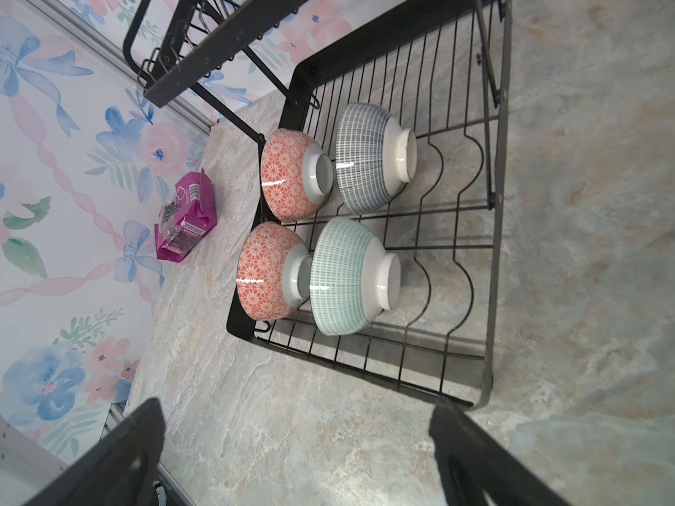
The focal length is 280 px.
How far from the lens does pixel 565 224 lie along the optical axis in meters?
0.274

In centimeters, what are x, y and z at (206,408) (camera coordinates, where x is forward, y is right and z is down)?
(43.4, -21.3, 23.6)

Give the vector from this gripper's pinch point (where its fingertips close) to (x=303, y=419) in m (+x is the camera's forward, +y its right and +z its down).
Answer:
(0.247, -0.031, 0.138)

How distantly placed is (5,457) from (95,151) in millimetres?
568

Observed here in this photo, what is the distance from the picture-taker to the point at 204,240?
1.964 feet

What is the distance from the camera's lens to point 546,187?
290 millimetres

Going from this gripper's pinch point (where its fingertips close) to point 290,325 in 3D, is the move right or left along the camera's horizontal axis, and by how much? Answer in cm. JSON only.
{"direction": "left", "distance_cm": 5.6}

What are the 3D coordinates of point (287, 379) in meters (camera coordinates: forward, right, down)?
(0.371, -0.069, 0.157)

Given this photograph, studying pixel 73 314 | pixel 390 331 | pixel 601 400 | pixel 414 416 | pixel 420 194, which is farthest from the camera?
pixel 73 314

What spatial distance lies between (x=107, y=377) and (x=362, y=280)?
0.699 metres

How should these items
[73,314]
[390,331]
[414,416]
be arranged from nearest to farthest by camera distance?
[414,416] < [390,331] < [73,314]

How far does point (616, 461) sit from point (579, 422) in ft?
0.077

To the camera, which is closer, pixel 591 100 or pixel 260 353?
pixel 591 100

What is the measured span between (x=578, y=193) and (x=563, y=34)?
172mm

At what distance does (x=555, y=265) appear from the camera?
0.267 meters

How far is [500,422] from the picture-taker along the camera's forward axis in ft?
0.823

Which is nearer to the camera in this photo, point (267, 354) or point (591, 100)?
point (591, 100)

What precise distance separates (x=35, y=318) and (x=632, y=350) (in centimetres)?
84.9

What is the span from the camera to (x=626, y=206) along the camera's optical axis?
0.258 metres

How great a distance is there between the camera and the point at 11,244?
45.9 cm

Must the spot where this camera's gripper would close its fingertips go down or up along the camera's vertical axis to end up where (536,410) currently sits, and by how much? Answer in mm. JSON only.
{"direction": "down", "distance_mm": 63}

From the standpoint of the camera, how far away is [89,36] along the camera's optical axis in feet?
1.804

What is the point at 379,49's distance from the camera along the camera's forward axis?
0.422m

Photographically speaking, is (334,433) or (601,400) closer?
(601,400)

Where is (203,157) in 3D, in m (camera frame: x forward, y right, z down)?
(0.732, -0.369, -0.244)

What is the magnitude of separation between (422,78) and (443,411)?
1.339 feet

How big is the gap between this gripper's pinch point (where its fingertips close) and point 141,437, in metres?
0.047
